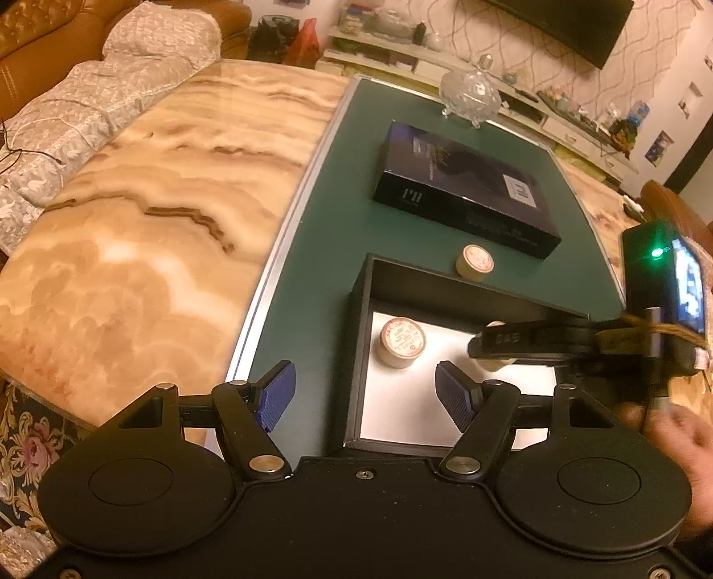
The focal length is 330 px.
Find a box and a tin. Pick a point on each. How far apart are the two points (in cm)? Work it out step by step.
Box: pixel (357, 321), depth ~ 25.1 cm
Tin: pixel (401, 342), depth ~ 28.1 cm
Gap in the image plane ~ 4.3 cm
Depth gap = 28.1 - 25.1 = 3.0 cm
Total distance = sqrt(gap in the image plane**2 + depth gap**2) = sqrt(4.3**2 + 3.0**2) = 5.2 cm
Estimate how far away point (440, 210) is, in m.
0.420
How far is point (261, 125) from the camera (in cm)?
50.0
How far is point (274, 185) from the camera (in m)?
0.414
